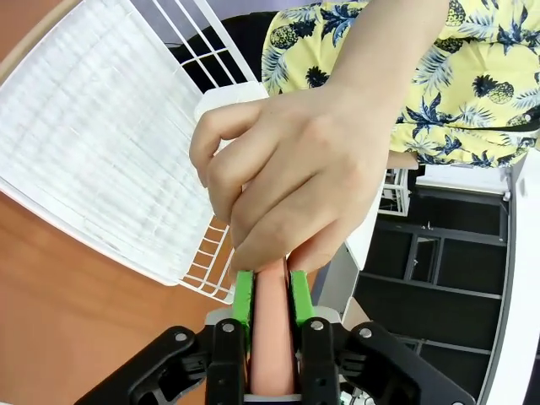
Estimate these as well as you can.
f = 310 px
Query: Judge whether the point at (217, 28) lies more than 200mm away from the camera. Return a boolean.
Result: True
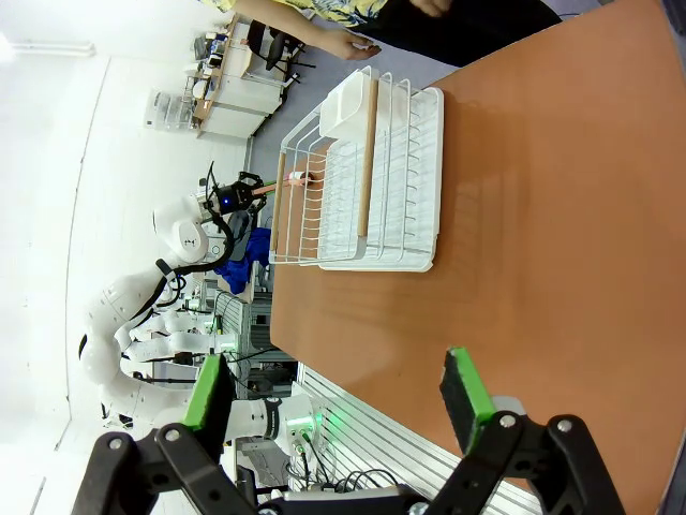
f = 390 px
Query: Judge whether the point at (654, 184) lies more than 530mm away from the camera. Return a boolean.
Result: False
